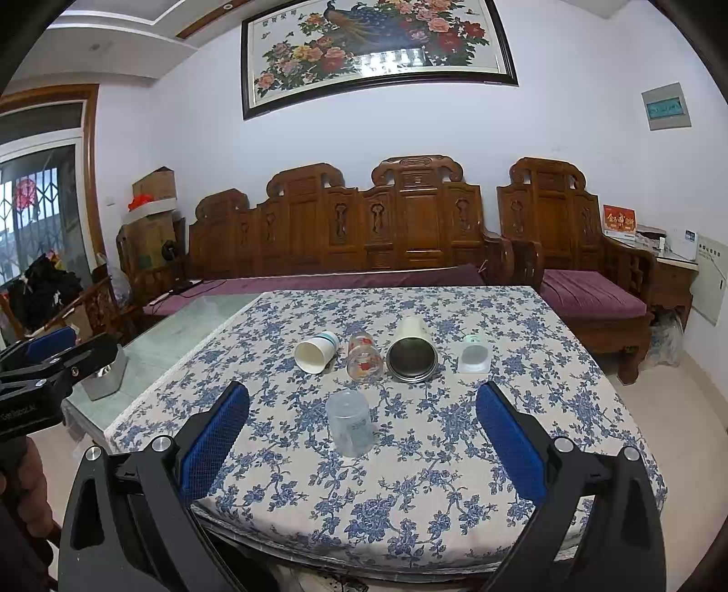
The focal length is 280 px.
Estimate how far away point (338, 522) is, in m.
0.252
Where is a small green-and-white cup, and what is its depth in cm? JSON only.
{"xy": [474, 353], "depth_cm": 47.7}
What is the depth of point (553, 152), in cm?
118.7
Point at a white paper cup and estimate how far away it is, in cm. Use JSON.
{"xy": [315, 351], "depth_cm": 52.8}
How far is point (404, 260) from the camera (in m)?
1.549
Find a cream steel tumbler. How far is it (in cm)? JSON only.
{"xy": [412, 351], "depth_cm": 50.8}
